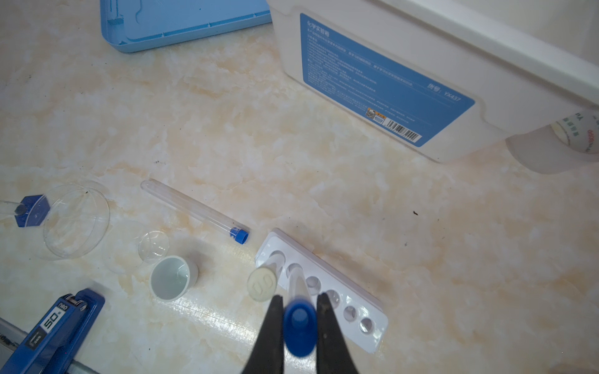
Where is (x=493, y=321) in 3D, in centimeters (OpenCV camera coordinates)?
(22.9, 14.7, 24.6)

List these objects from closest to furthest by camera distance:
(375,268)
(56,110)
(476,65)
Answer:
(476,65), (375,268), (56,110)

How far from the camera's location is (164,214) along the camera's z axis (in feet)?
0.922

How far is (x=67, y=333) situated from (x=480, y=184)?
1.724 feet

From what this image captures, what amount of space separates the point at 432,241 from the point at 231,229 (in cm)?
25.5

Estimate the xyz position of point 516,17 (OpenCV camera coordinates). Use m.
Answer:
(0.277, -0.202, 0.266)

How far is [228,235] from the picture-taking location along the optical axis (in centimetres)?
27.3

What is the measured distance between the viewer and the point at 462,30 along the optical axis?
0.434 ft

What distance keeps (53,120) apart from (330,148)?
0.418 meters

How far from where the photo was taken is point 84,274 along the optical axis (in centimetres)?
26.6

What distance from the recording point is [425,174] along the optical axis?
287 millimetres

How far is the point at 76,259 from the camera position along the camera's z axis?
10.63 inches

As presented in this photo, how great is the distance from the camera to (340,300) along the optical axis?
209mm

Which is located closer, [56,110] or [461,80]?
[461,80]

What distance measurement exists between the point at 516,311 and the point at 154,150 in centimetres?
50.5

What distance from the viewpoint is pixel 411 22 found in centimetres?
15.4

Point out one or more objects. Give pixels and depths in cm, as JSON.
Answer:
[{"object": "white rack", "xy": [267, 248], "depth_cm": 22.1}]

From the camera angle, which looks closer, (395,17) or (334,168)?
(395,17)
